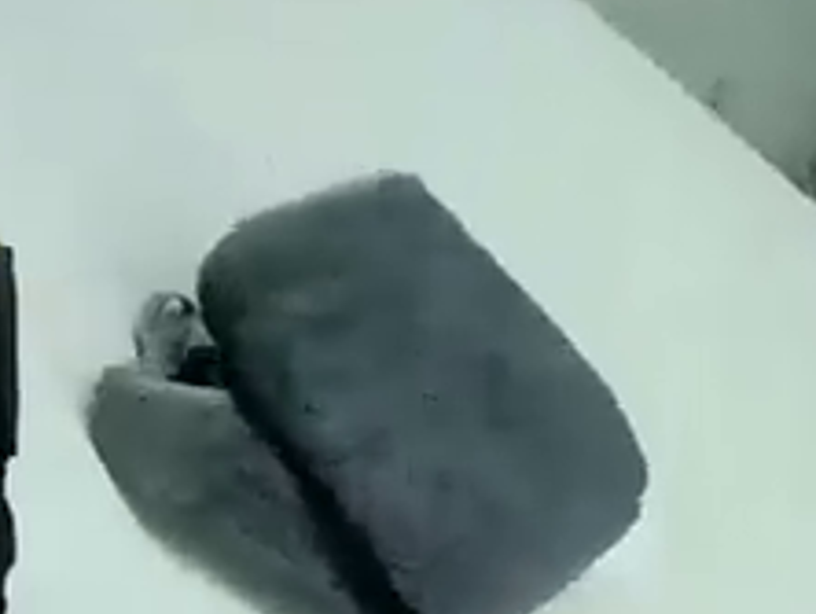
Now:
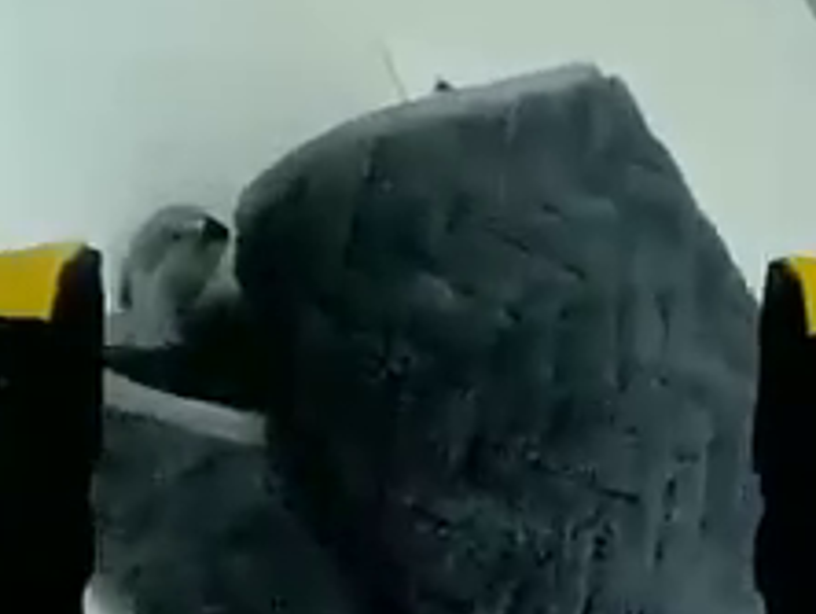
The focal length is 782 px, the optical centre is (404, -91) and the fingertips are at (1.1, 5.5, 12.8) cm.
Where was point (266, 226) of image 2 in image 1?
[214, 286]
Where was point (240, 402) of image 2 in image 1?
[211, 386]
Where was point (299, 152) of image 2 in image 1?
[227, 238]
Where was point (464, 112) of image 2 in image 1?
[320, 205]
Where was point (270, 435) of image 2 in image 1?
[235, 403]
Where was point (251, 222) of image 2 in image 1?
[206, 287]
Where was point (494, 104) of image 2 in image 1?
[337, 199]
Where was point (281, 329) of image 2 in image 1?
[232, 343]
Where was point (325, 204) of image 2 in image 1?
[244, 262]
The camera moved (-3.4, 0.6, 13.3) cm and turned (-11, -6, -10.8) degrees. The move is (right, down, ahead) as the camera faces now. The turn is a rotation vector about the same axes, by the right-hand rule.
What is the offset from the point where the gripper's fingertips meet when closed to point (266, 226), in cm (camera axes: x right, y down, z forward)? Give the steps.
In image 1: (214, 286)
Lens distortion: too large to triangulate
Estimated depth ≈ 15.3 cm
Right of the camera ≈ -2.9 cm
Down from the camera ≈ 6.7 cm
Offset = (right, down, depth) − fingertips = (-2.9, 6.7, 15.3) − (1.1, 5.5, 12.8) = (-4.0, 1.2, 2.5) cm
Would the fingertips close on that exact spot? no
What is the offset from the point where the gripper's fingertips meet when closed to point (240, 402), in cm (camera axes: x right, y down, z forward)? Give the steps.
In image 1: (211, 386)
Lens distortion: too large to triangulate
Estimated depth ≈ 16.2 cm
Right of the camera ≈ -4.0 cm
Down from the camera ≈ 12.2 cm
Offset = (right, down, depth) − fingertips = (-4.0, 12.2, 16.2) − (1.1, 5.5, 12.8) = (-5.1, 6.7, 3.4) cm
Would the fingertips close on that exact spot? no
